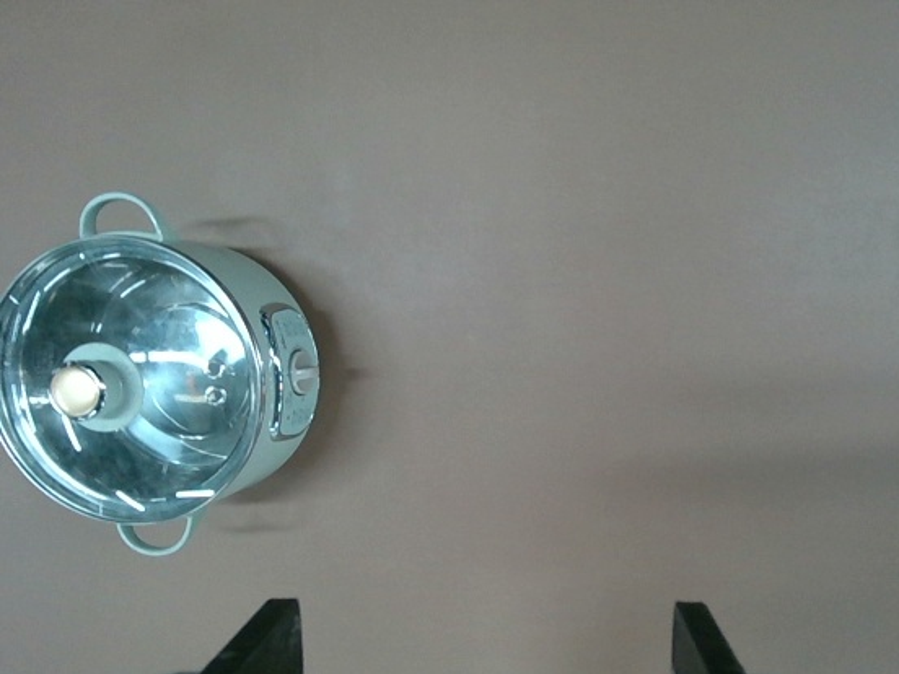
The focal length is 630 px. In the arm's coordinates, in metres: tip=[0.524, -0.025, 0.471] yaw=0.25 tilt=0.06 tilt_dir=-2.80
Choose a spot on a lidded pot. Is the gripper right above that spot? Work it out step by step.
Lidded pot: at (139, 380)
Going straight down, the gripper lands at: (545, 415)
Gap right in the image ≈ -0.312 m
Gap up in the image ≈ 0.051 m
Image right, in the arm's axes = (cos(yaw), sin(yaw)) = (cos(0.25), sin(0.25)) = (0.969, 0.247)
Image up, in the arm's axes = (-sin(yaw), cos(yaw)) = (-0.247, 0.969)
Move = gap right · image right + gap up · image up = -0.312 · (0.969, 0.247) + 0.051 · (-0.247, 0.969) = (-0.315, -0.028) m
Target = tip + move = (0.524, -0.025) + (-0.315, -0.028) = (0.209, -0.053) m
Distance to move = √((-0.315)² + (-0.028)²) = 0.316 m
Lined up (within 0.02 m)? 0.316 ≥ 0.02, so no
